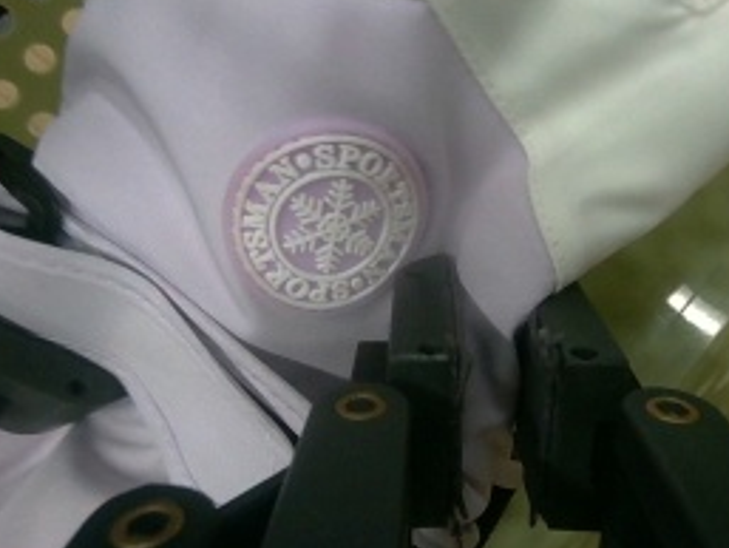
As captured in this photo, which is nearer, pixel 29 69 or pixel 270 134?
pixel 270 134

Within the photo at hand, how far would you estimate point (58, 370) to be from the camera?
0.301ft

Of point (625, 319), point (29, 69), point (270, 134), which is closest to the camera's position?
point (270, 134)

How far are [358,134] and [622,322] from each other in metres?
0.099

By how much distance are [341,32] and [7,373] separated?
64 millimetres

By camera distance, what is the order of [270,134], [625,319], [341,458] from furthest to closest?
1. [625,319]
2. [270,134]
3. [341,458]

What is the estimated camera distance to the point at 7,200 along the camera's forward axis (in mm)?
94

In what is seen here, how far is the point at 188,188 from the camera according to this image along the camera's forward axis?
0.287 feet

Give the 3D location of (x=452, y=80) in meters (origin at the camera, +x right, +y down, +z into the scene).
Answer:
(0.012, -0.025, 0.080)

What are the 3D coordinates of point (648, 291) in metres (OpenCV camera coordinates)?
(0.072, 0.004, 0.151)

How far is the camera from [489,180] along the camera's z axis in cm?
8.5

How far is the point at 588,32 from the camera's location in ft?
0.248

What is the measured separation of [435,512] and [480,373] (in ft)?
0.070

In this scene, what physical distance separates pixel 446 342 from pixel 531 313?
18 mm

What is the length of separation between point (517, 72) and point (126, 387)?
0.073 metres

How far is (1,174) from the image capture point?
0.095 metres

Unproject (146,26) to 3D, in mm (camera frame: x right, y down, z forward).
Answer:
(-27, -31, 80)

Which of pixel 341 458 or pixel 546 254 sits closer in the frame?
pixel 341 458

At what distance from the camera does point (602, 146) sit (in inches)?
3.14

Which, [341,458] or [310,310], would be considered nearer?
[341,458]

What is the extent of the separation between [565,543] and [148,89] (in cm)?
12.4

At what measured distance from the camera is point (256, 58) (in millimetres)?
79

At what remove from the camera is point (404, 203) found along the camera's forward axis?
87 mm
